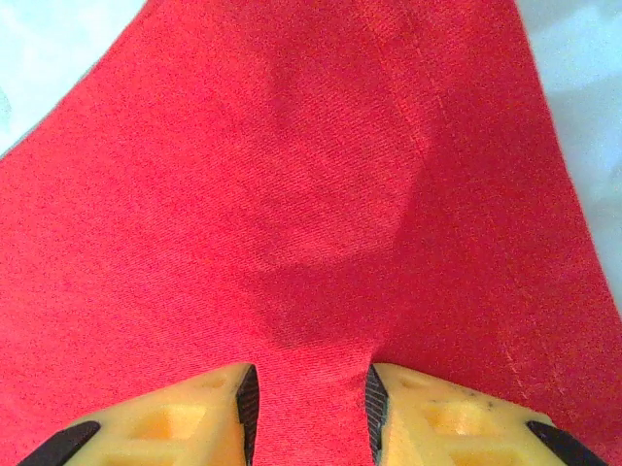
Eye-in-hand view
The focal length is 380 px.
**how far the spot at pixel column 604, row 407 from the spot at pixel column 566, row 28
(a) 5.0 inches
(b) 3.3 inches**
b

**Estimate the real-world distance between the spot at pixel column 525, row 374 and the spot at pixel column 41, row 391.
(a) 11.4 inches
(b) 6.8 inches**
b

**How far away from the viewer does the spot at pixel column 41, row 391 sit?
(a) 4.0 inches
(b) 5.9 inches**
b

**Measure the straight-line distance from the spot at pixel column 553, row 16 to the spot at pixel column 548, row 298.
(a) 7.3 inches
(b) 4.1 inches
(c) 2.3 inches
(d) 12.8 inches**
c

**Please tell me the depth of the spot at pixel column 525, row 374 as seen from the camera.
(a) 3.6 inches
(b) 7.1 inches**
a

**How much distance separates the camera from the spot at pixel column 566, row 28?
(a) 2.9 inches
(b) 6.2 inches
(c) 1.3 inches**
a

